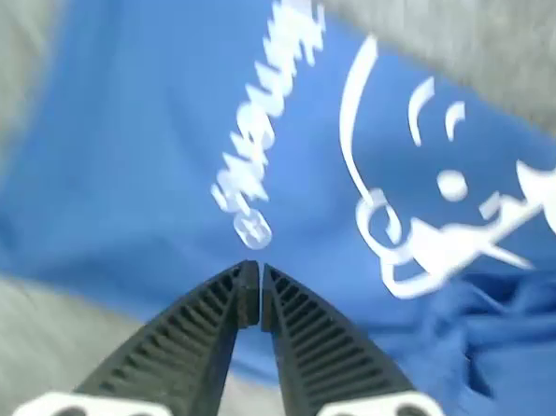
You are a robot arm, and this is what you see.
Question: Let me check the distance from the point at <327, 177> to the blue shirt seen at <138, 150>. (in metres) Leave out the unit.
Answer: 0.082

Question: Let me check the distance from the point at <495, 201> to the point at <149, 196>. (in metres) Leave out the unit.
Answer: 0.143

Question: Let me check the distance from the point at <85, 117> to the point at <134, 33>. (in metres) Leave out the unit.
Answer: 0.041

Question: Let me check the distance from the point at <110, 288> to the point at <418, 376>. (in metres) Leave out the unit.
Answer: 0.144

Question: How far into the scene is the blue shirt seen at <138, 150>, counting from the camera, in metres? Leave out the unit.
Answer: 0.183

